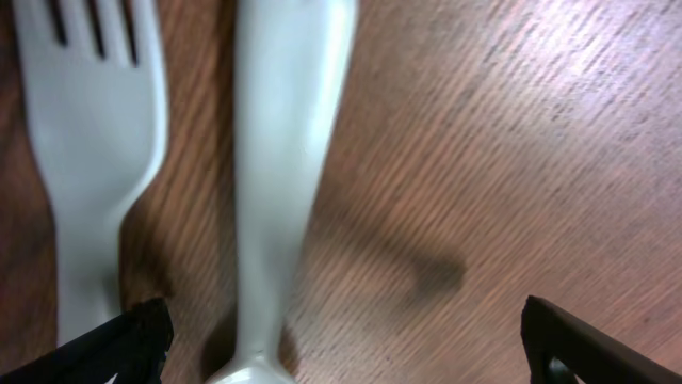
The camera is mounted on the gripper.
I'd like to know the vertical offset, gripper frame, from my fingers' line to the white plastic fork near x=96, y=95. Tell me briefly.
Looks like 6.0 cm up.
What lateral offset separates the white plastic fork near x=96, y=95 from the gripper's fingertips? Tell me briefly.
Probably 4.7 cm to the left.
